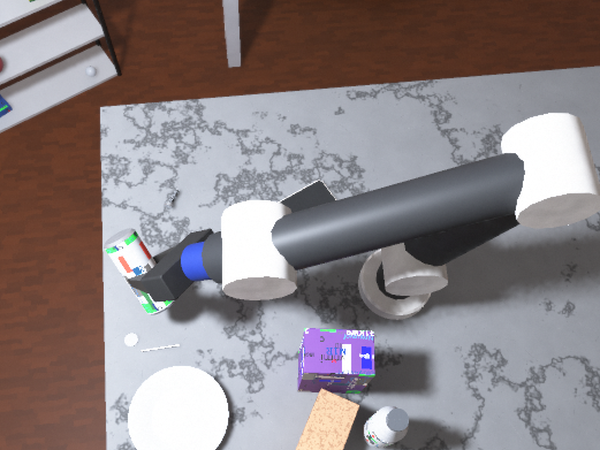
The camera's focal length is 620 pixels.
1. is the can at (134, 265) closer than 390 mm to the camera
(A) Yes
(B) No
B
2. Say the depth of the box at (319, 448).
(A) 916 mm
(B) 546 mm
A
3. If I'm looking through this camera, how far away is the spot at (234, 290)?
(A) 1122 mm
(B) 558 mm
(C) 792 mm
C
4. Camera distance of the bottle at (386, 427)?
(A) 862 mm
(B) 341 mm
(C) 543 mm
A
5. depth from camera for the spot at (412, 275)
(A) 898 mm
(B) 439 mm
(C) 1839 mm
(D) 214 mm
A
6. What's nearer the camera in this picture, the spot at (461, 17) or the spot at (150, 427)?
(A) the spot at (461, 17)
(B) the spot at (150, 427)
B
